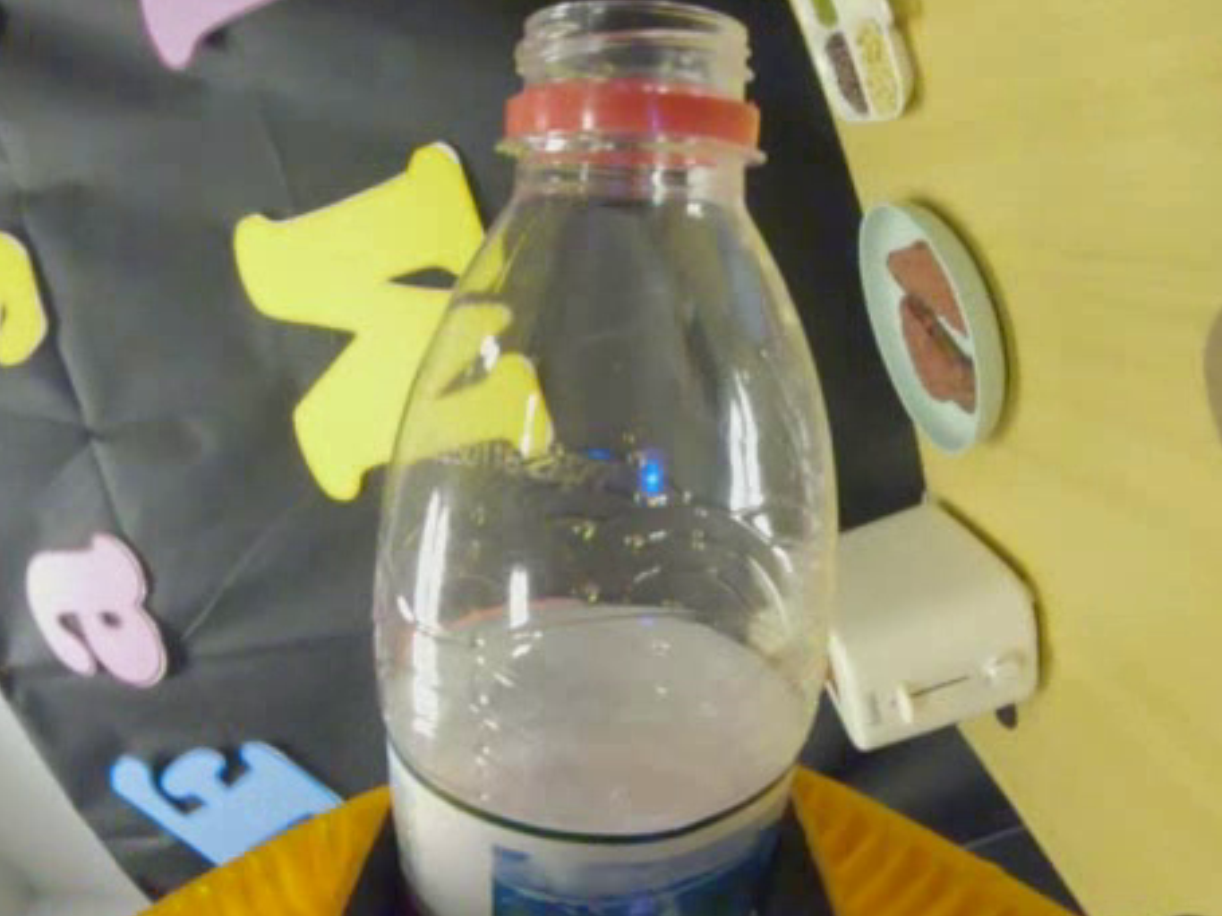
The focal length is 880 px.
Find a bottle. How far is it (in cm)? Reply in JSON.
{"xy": [611, 449], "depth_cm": 8.9}
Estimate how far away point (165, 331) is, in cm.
83.5
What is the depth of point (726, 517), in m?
0.09
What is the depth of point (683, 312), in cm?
9.0
